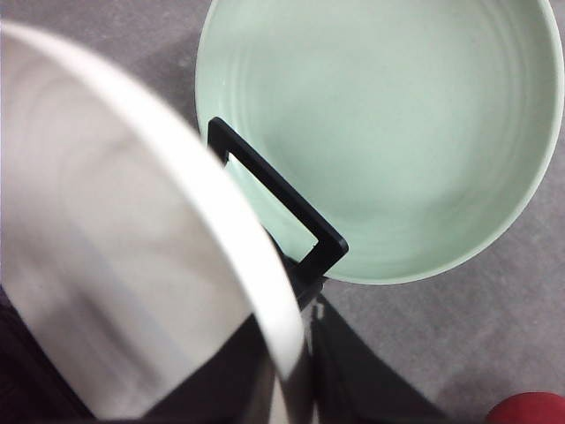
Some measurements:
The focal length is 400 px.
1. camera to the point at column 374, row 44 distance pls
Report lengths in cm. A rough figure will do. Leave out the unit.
23
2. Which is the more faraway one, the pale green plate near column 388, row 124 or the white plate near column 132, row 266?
pale green plate
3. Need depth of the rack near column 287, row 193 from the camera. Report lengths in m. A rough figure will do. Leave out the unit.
0.22
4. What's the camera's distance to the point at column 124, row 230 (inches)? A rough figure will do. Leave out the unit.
6
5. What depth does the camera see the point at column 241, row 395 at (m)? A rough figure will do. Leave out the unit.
0.08
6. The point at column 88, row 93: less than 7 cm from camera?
nope
